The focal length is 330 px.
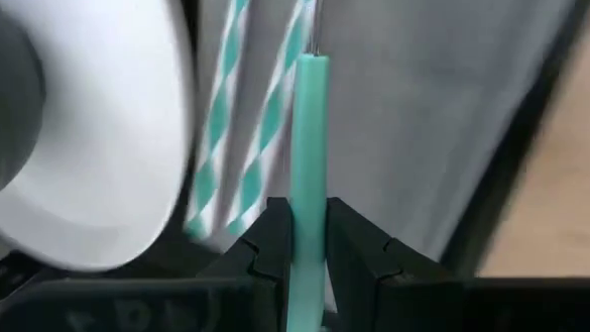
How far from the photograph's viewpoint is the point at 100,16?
15.5 centimetres

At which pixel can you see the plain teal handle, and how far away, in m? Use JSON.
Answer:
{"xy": [310, 186], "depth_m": 0.094}

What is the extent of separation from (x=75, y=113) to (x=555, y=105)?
232mm

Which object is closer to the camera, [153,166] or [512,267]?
[512,267]

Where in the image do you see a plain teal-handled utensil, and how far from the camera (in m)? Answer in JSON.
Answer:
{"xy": [310, 130], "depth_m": 0.093}

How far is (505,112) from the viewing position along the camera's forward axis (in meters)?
0.11

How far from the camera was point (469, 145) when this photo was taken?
0.410 feet

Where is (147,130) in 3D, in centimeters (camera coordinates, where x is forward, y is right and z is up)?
(17.2, -7.9, 1.9)

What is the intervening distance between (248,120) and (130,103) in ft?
0.23

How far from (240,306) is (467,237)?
0.13 metres

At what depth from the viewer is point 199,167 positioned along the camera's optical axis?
16.4 centimetres

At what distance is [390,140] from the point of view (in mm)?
135

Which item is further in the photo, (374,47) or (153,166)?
(153,166)

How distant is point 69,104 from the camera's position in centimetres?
18.9

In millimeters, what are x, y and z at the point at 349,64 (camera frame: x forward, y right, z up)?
(127, 21, 39)

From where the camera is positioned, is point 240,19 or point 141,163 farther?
point 141,163

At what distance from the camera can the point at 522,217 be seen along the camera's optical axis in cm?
12.7

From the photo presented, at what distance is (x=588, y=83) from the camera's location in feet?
0.34

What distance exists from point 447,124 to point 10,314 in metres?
0.13

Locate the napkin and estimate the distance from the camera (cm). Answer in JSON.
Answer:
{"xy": [436, 100], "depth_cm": 12.2}
